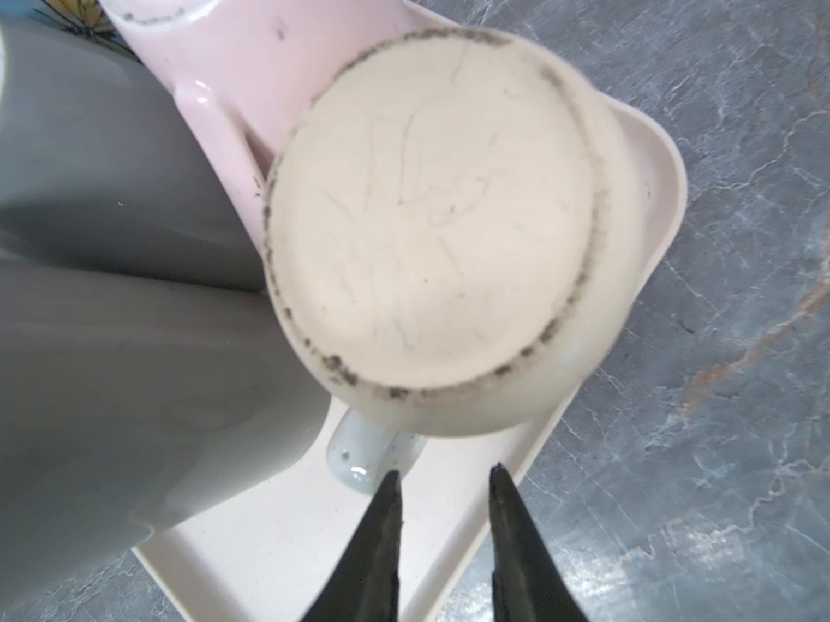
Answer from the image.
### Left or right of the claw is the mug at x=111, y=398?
Left

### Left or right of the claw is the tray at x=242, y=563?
Left

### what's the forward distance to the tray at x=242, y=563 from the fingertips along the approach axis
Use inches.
Around 1.4 in

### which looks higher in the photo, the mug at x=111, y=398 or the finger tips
The mug at x=111, y=398

